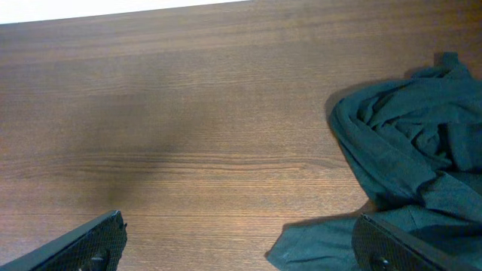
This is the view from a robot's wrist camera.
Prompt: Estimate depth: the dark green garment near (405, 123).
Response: 36.6 cm

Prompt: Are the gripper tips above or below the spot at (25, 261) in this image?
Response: above

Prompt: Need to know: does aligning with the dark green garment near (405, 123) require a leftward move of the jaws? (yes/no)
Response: no

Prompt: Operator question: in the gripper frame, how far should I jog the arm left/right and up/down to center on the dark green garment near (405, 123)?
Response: right: 25.0 cm, down: 6.6 cm

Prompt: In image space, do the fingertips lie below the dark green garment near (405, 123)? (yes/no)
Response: yes

